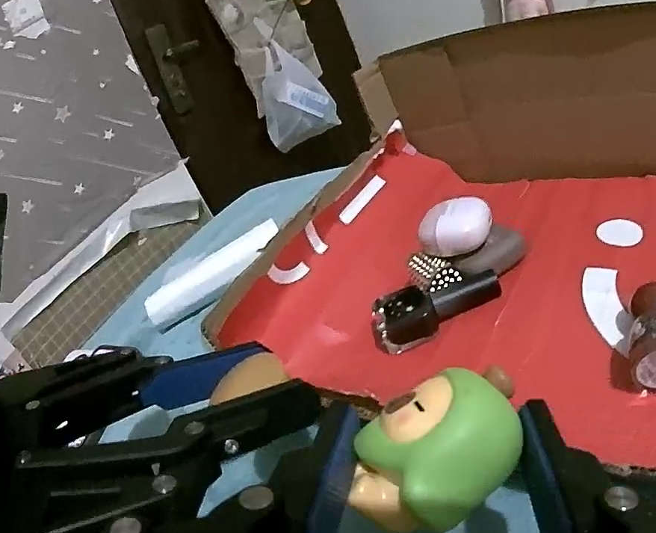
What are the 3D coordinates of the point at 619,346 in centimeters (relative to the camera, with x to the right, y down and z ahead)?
(14.0, 3.9, 18.7)

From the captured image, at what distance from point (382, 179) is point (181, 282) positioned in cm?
21.5

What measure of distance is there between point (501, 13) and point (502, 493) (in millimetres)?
1387

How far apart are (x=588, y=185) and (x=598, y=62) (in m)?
0.100

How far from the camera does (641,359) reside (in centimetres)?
15.3

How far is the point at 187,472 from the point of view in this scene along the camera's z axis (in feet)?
0.376

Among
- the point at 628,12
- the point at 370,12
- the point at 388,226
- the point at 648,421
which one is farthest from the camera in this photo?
the point at 370,12

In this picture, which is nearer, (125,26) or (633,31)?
(633,31)

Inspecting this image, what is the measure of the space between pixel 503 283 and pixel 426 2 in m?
1.354

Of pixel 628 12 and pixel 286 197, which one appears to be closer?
pixel 628 12

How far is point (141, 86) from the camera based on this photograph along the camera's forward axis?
39.23 inches

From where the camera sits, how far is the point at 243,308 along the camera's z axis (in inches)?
11.24

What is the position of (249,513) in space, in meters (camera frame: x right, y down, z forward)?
(-0.017, 0.044, 0.075)

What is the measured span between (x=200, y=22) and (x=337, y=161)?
0.667 meters

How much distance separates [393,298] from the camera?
0.889 feet

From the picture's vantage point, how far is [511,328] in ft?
0.761

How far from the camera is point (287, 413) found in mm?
149

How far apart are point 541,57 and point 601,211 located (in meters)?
0.124

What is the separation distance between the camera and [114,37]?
3.043 feet

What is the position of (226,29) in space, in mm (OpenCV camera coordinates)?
(-317, -658, 1153)

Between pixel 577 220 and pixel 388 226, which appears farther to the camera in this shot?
pixel 388 226

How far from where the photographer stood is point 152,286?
0.569 m

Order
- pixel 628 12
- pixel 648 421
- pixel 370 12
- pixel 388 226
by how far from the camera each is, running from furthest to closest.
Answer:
pixel 370 12 > pixel 388 226 > pixel 628 12 > pixel 648 421
